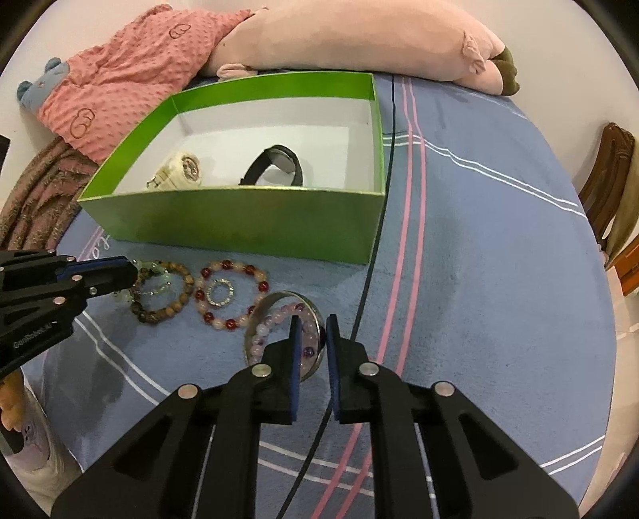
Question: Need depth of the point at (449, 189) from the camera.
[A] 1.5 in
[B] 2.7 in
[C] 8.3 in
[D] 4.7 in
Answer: [C] 8.3 in

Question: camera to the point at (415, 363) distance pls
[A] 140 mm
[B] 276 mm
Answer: [A] 140 mm

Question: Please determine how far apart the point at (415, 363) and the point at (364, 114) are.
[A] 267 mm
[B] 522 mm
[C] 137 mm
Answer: [A] 267 mm

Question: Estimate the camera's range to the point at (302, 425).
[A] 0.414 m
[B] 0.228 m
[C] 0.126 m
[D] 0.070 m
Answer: [C] 0.126 m

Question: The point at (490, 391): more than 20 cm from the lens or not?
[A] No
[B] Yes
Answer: [A] No

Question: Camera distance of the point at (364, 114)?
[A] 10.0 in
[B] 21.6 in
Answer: [A] 10.0 in

